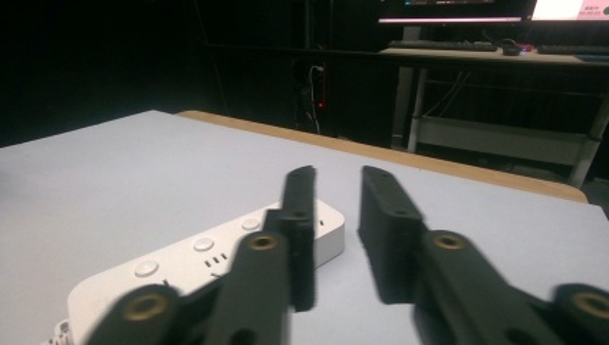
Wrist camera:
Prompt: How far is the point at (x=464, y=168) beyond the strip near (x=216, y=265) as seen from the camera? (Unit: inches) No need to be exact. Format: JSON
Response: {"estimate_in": 10}

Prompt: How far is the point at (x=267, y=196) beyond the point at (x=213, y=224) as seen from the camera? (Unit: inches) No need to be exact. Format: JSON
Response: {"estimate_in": 2}

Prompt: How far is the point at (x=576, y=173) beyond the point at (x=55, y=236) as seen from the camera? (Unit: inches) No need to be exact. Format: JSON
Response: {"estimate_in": 46}

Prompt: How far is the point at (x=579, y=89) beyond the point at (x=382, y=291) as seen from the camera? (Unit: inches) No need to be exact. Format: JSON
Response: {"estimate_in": 63}

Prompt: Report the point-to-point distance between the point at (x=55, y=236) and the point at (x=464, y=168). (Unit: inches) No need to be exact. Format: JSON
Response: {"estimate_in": 21}

